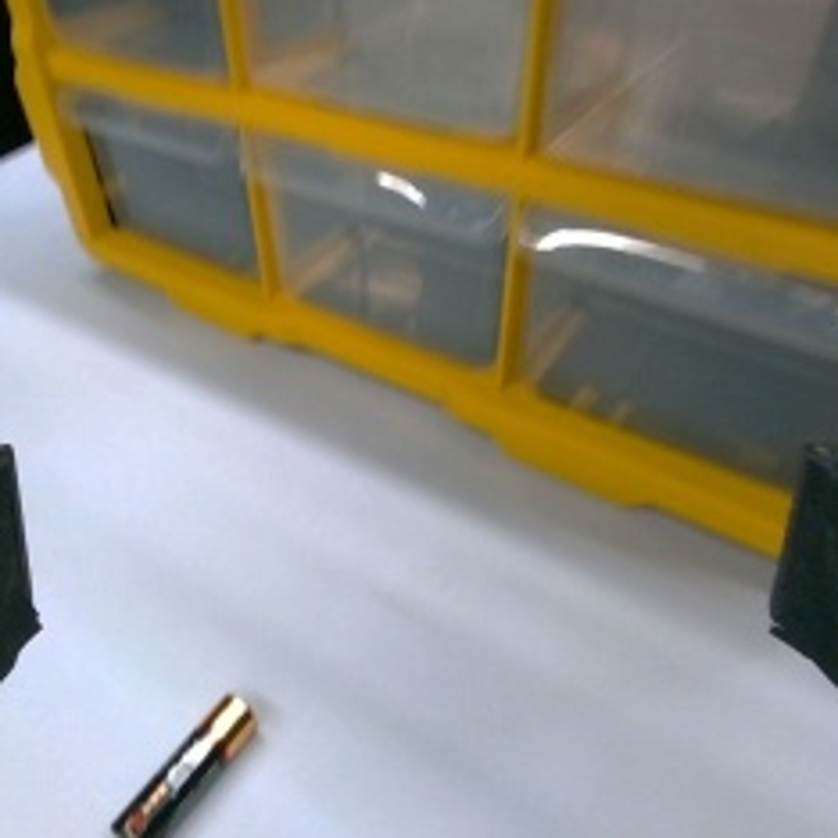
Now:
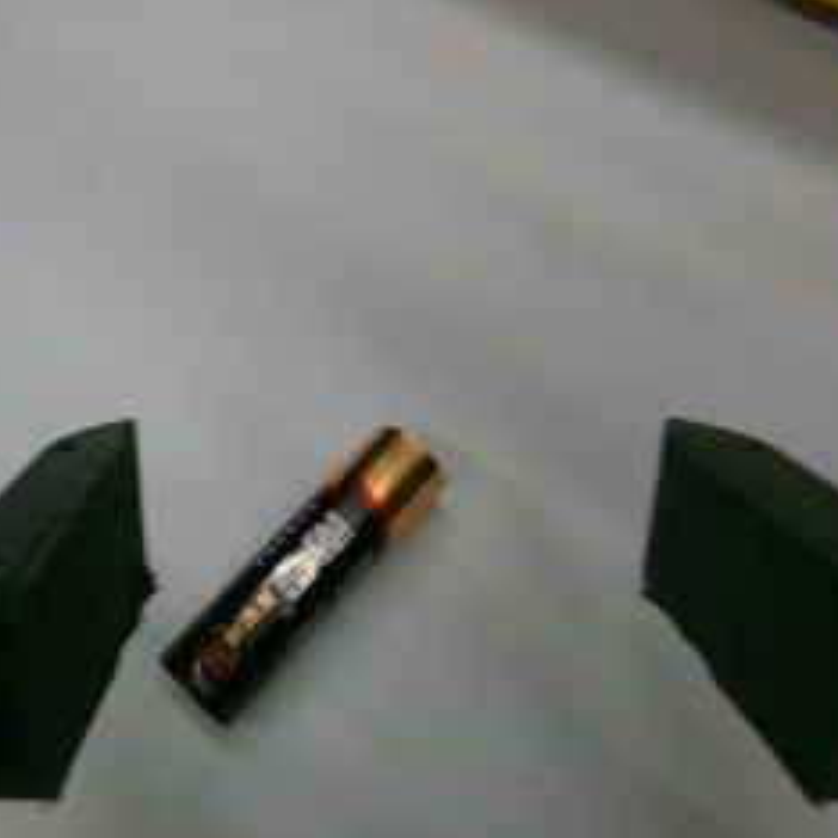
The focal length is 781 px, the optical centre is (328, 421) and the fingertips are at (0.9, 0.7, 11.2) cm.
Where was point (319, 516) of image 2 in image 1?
[191, 744]
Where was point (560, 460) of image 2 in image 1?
[327, 704]
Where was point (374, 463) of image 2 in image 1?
[220, 715]
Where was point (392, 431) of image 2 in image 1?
[229, 696]
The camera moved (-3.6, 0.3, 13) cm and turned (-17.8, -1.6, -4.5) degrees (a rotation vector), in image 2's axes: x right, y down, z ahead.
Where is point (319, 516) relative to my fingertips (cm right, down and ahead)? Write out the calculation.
Same point in image 1: (191, 744)
Lens distortion: small
Without the rotation = (191, 744) rotated by (17.8, 1.6, 4.5) degrees = (209, 474)
Shift in x = 209 - 319 = -110 px
Pixels from centre = 209 - 328 = -119 px
Depth = (focal length * move right - pixels from centre * move ahead) / shift = (781 * (-3.6) - (-119) * 13) / (-110) = (-2811.6 - (-1547)) / (-110) = -1264.6 / (-110) = 11.5 cm
Right of the camera = (x - centre x) * depth / focal length = (319 - 328) * 11.5 / 781 = -0.1 cm
Down from the camera = (y - centre y) * depth / focal length = (516 - 421) * 11.5 / 781 = 1.4 cm
Offset = (right, down, depth) - fingertips = (-0.1, 1.4, 11.5) - (0.9, 0.7, 11.2) = (-1.0, 0.7, 0.3) cm
Between the fingers? yes
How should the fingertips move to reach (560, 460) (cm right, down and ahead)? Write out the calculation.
Same point in image 1: (327, 704)
Lens distortion: small
Without the rotation = (327, 704) rotated by (17.8, 1.6, 4.5) degrees = (337, 450)
Shift in x = 337 - 560 = -223 px
Pixels from centre = 337 - 328 = 9 px
Depth = (focal length * move right - pixels from centre * move ahead) / shift = (781 * (-3.6) - 9 * 13) / (-223) = (-2811.6 - 117) / (-223) = -2928.6 / (-223) = 13.1 cm
Right of the camera = (x - centre x) * depth / focal length = (560 - 328) * 13.1 / 781 = 3.9 cm
Down from the camera = (y - centre y) * depth / focal length = (460 - 421) * 13.1 / 781 = 0.7 cm
Offset = (right, down, depth) - fingertips = (3.9, 0.7, 13.1) - (0.9, 0.7, 11.2) = (3.0, 0.0, 1.9) cm
Between the fingers? no
